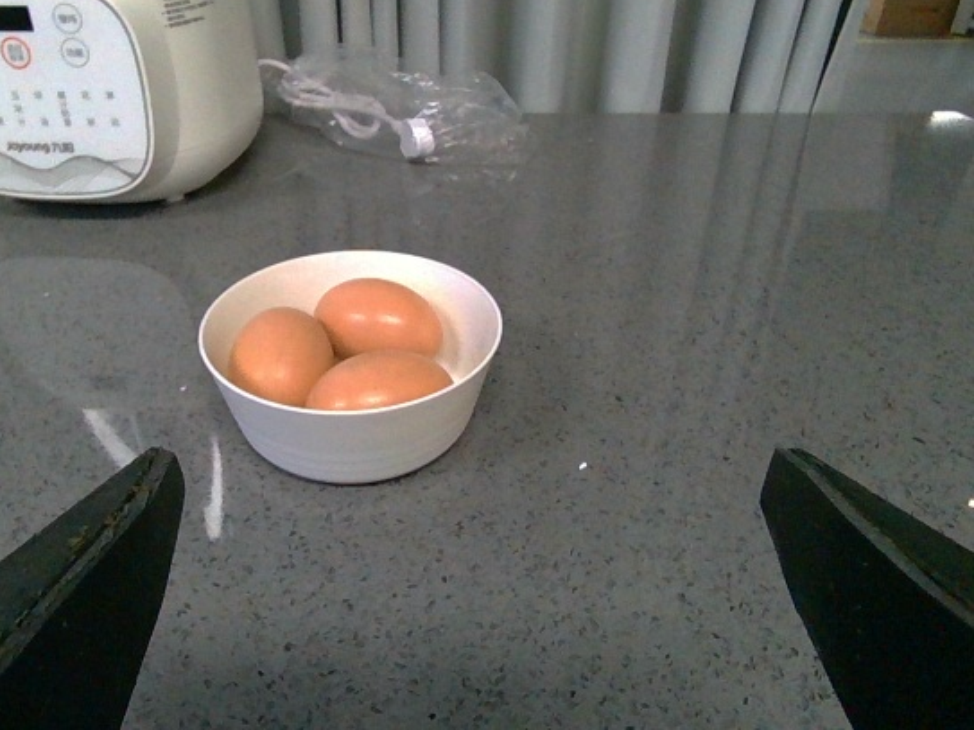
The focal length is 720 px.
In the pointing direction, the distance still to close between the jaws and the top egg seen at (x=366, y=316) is 18.1 centimeters.
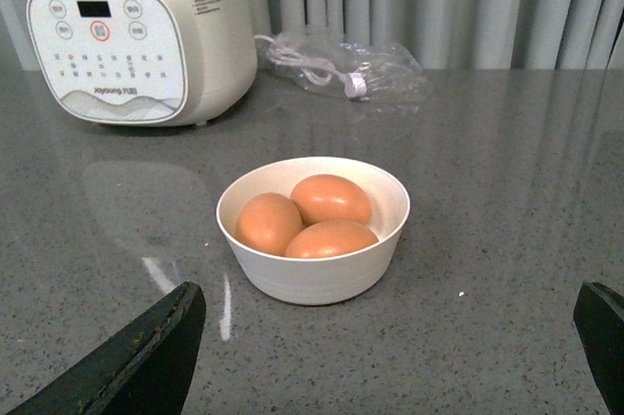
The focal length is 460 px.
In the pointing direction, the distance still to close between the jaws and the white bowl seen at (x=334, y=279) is 11.6 centimeters.
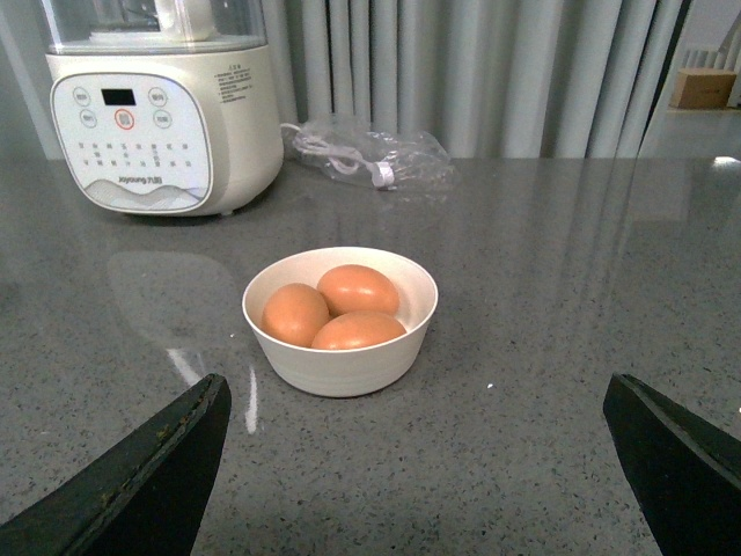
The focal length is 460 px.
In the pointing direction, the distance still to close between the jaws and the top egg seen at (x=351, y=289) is 18.1 centimeters.
